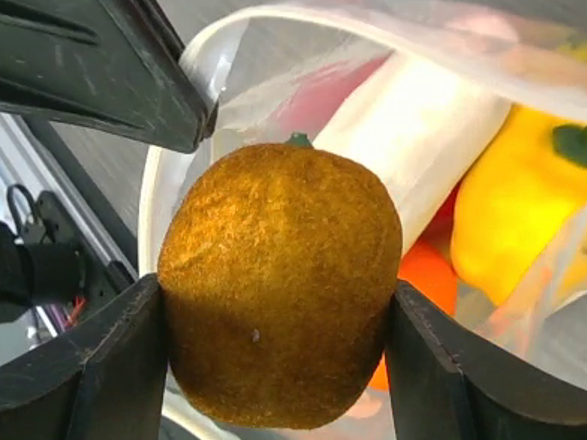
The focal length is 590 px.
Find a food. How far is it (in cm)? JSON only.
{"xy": [280, 256], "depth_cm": 11.7}
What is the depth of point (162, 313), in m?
0.13
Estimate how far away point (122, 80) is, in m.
0.15
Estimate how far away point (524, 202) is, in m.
0.23
